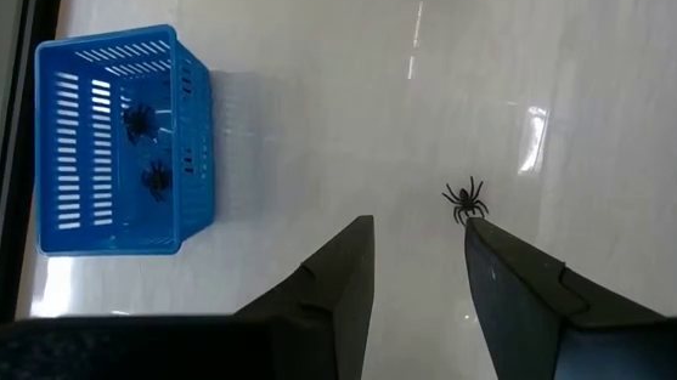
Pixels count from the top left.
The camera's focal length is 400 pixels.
Check the distance from my fingertips to the blue basket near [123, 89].
[A] 67.9 cm
[B] 32.6 cm
[C] 141.2 cm
[D] 293.9 cm
Answer: B
Would the small black plastic spider near [467, 202] remain out ahead of the end effector after it moves 30 cm forward?
[A] Yes
[B] No
Answer: B
The gripper must shift which way to line up with the small black plastic spider near [467, 202], left or right?
[A] right
[B] left
Answer: A
